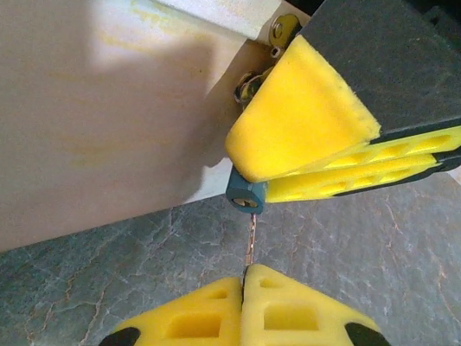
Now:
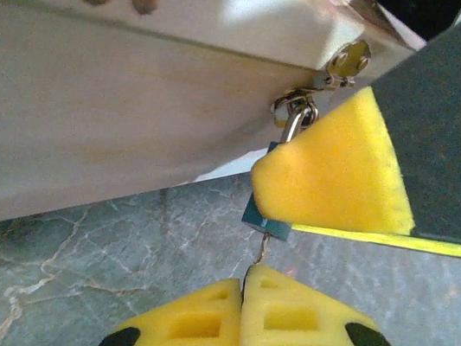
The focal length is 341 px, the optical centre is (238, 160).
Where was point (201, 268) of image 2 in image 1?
hidden
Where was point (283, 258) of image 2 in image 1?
hidden
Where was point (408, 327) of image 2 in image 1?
[407, 316]
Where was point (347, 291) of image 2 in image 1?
[342, 298]
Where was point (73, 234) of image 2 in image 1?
[95, 314]
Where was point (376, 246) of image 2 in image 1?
[361, 250]
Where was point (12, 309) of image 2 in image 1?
out of view
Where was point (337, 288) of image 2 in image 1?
[333, 298]
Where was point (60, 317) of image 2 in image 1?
out of view
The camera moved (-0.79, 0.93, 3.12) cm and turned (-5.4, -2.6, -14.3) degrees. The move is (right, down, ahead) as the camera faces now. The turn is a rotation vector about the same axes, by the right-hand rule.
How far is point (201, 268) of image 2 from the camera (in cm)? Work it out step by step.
Match in image 1: hidden, so can't triangulate
Depth by eye ≈ 15.5 cm
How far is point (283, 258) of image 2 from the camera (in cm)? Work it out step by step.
Match in image 1: hidden, so can't triangulate
Depth by eye ≈ 19.2 cm
